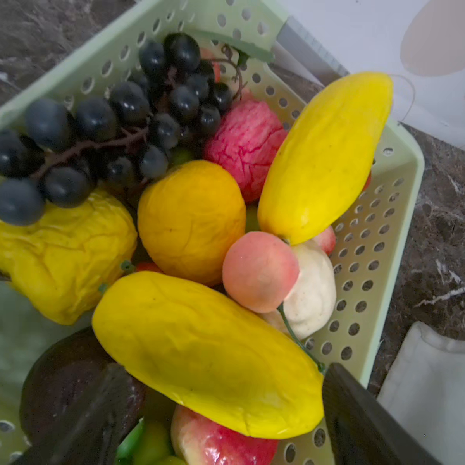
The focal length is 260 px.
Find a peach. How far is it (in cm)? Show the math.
Location: (261, 262)
Edges: (237, 302), (280, 239)
Apparent size = √((280 − 237)² + (302 − 239)²) = 76 px
Physical size ≈ 3.7 cm
Distance from the camera = focal length × physical size ÷ apparent size = 260 × 3.7 ÷ 76 = 12.7 cm
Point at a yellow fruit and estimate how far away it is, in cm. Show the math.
Location: (323, 162)
Edges: (287, 135), (368, 173)
Apparent size = √((368 − 287)² + (173 − 135)²) = 89 px
Physical size ≈ 5.0 cm
Distance from the camera = focal length × physical size ÷ apparent size = 260 × 5.0 ÷ 89 = 14.6 cm
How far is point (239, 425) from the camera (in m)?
0.107
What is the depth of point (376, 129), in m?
0.157
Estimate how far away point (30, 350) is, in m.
0.152
